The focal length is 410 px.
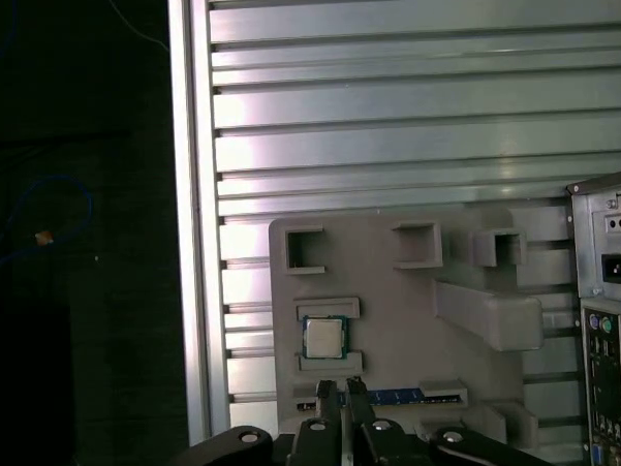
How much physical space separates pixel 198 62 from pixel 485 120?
0.880 feet

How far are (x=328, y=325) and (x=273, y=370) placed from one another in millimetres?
68

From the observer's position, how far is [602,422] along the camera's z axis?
33.0 cm

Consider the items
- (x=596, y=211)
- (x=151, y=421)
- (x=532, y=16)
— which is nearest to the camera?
(x=596, y=211)

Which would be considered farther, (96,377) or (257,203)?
(96,377)

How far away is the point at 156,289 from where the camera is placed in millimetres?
1223

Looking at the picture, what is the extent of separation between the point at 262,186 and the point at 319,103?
9.2cm

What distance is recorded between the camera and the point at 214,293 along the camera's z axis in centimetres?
36.8

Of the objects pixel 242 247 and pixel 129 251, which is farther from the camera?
pixel 129 251

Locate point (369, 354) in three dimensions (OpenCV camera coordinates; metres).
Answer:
(0.052, 0.107, 0.357)

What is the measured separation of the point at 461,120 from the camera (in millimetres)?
371

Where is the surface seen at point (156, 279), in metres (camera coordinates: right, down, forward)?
(-0.460, 0.139, 1.224)

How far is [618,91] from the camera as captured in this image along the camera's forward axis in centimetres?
37.0

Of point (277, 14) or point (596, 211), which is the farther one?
point (277, 14)

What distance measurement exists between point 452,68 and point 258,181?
0.675 ft

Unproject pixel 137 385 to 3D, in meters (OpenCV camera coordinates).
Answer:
(-0.512, 0.454, 1.210)

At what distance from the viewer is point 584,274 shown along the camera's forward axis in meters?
0.354

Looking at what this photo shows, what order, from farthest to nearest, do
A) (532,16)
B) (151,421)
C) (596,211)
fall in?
(151,421)
(532,16)
(596,211)

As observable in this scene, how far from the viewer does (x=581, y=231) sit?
356mm

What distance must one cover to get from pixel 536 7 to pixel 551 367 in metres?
0.331

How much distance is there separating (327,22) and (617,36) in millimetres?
270

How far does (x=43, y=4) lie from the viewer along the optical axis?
1.265 m

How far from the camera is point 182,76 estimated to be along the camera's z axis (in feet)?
1.231
